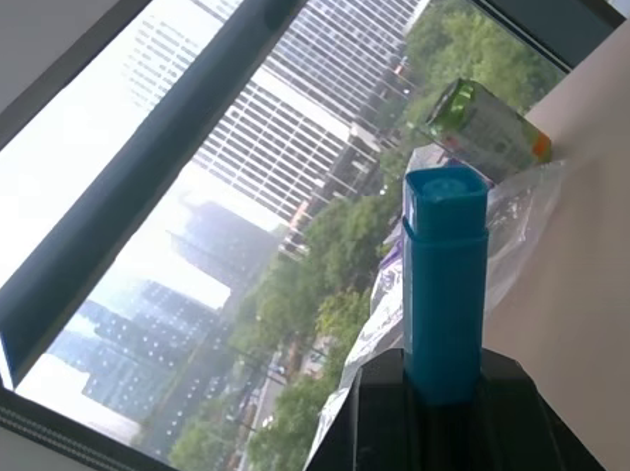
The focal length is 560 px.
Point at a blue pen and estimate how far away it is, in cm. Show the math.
Pixel: (444, 282)
Endpoints: (444, 165), (444, 405)
Apparent size = 405 - 165 = 240 px
Physical size ≈ 3.4 cm
Distance = focal length · physical size / apparent size = 560 · 3.4 / 240 = 7.9 cm
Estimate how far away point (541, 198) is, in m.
0.420
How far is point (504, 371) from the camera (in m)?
0.081
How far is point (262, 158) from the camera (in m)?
1.054
